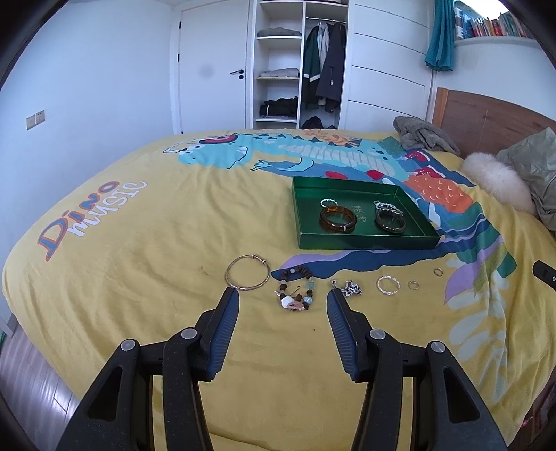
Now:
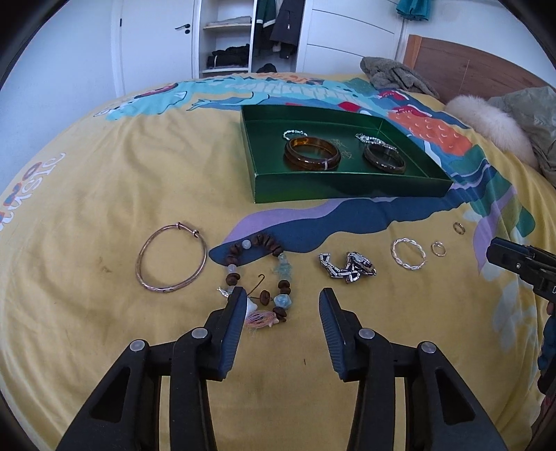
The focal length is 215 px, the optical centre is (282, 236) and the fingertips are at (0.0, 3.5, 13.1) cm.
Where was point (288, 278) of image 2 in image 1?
[312, 289]
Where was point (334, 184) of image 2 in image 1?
[348, 241]
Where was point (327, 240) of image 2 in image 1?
[336, 273]
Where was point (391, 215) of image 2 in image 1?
[383, 262]
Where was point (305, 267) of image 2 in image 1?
[322, 285]
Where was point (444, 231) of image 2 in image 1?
[423, 273]
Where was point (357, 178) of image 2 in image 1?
[364, 238]
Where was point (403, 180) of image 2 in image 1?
[400, 238]
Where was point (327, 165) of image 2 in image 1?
[345, 228]
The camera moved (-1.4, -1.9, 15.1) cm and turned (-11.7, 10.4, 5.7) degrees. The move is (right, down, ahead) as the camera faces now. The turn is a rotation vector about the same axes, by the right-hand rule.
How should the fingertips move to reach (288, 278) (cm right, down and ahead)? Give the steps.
In image 1: (312, 289)
Lens distortion: too large to triangulate
Depth by eye ≈ 16.3 cm
Right of the camera = (x - centre x) · depth / focal length = (288 - 282) · 16.3 / 215 = 0.5 cm
Down from the camera = (y - centre y) · depth / focal length = (278 - 236) · 16.3 / 215 = 3.2 cm
From the fingertips = (right, down, depth) - fingertips = (0.5, 3.2, 16.3) - (0.0, 3.5, 13.1) = (0.5, -0.3, 3.2) cm
Would closing now pinch that exact spot? no
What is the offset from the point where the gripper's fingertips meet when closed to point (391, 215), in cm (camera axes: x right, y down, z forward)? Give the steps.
In image 1: (383, 262)
Lens distortion: small
Without the rotation = (383, 262) rotated by (11.7, -10.4, -5.7) degrees = (338, 210)
Shift in x = 338 - 391 = -53 px
Pixels from centre = 338 - 282 = 56 px
Depth = (focal length · move right - pixels from centre · move ahead) / shift = (215 · (-1.4) - 56 · 15.1) / (-53) = (-301 - 845.6) / (-53) = -1146.6 / (-53) = 21.6 cm
Right of the camera ≈ 12.0 cm
Down from the camera ≈ -2.3 cm
From the fingertips = (right, down, depth) - fingertips = (12.0, -2.3, 21.6) - (0.0, 3.5, 13.1) = (12.0, -5.8, 8.5) cm
Would closing now pinch that exact spot? no
